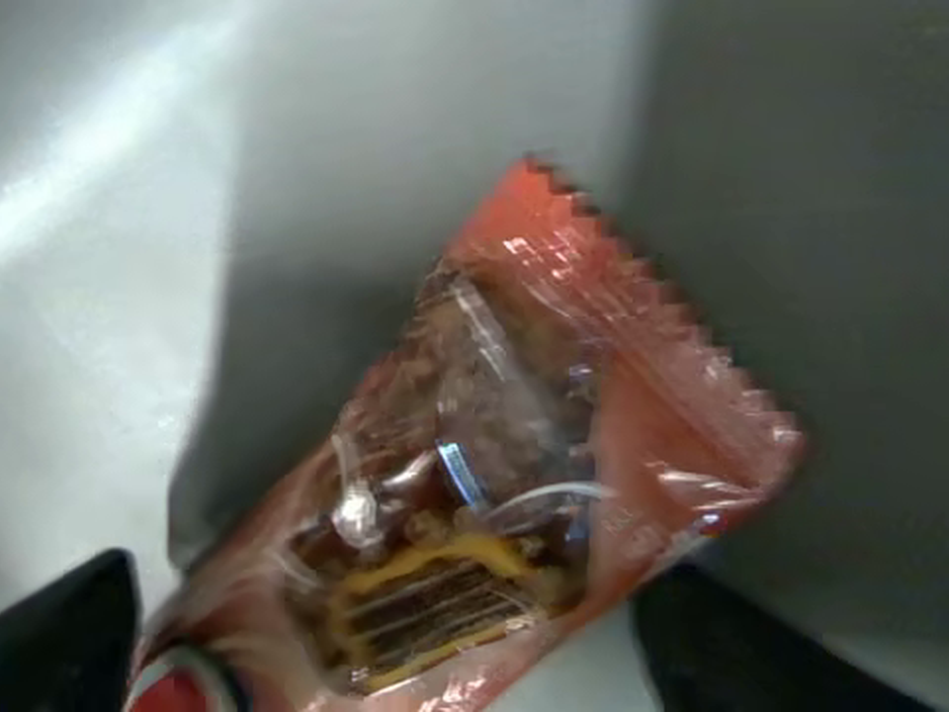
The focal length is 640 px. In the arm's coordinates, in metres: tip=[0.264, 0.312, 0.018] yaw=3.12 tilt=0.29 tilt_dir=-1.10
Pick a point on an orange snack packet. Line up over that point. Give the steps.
Orange snack packet: pixel (517, 455)
Going straight down, the gripper lands at: (378, 584)
Error right in the picture ≈ 0.018 m
Error up in the picture ≈ 0.023 m
Picture right, in the arm's axes = (cos(yaw), sin(yaw)) = (cos(3.12), sin(3.12)) = (-1.000, 0.022)
Picture up, in the arm's axes = (-sin(yaw), cos(yaw)) = (-0.022, -1.000)
Move = error right · picture right + error up · picture up = 0.018 · (-1.000, 0.022) + 0.023 · (-0.022, -1.000) = (-0.019, -0.023) m
Goal = tip + move = (0.264, 0.312) + (-0.019, -0.023) = (0.245, 0.289) m
Distance to move = √((-0.019)² + (-0.023)²) = 0.030 m
Lined up before the move (within 0.02 m)? 0.030 ≥ 0.02, so no
